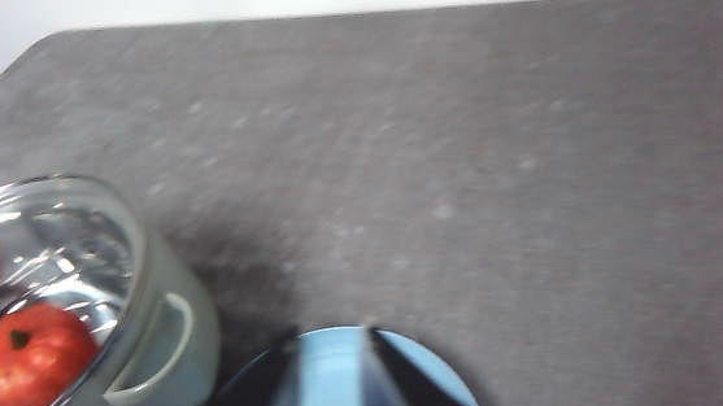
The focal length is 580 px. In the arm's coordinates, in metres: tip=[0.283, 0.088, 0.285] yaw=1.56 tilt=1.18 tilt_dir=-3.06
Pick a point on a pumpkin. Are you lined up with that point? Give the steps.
Pumpkin: at (30, 359)
Spot straight below the gripper: below the image
Error right in the image ≈ -0.236 m
Error up in the image ≈ 0.134 m
Image right, in the arm's axes = (cos(yaw), sin(yaw)) = (cos(1.56), sin(1.56)) = (0.011, 1.000)
Image up, in the arm's axes = (-sin(yaw), cos(yaw)) = (-1.000, 0.011)
Move = error right · image right + error up · image up = -0.236 · (0.011, 1.000) + 0.134 · (-1.000, 0.011) = (-0.137, -0.235) m
Target = tip + move = (0.283, 0.088) + (-0.137, -0.235) = (0.146, -0.147) m
Length of the move = √((-0.137)² + (-0.235)²) = 0.272 m
Lined up (within 0.02 m)? 0.272 ≥ 0.02, so no
